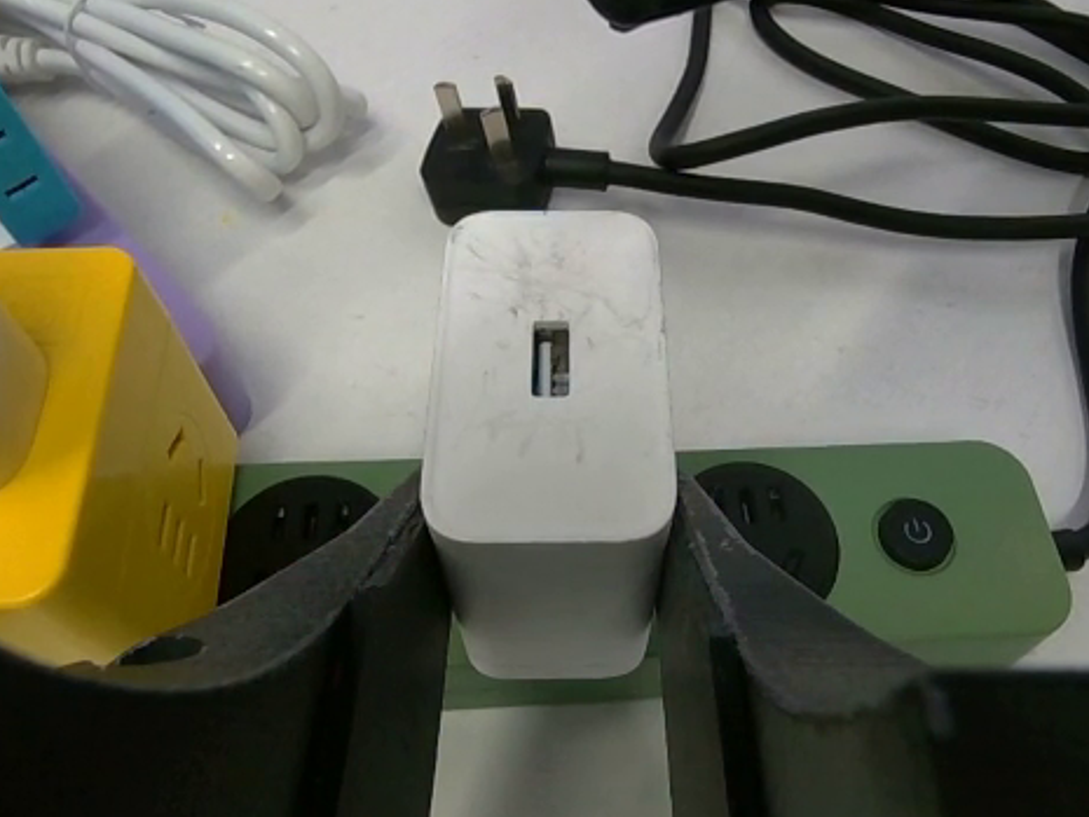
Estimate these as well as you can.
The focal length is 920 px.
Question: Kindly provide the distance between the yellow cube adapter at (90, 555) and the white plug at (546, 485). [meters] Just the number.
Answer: 0.06

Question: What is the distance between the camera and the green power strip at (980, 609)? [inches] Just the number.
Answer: 7

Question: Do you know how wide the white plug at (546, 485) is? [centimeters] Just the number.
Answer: 3

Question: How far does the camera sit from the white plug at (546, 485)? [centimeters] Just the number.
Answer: 11

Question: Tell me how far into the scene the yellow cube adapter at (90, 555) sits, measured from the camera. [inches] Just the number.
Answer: 5

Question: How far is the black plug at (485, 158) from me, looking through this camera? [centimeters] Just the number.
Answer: 26

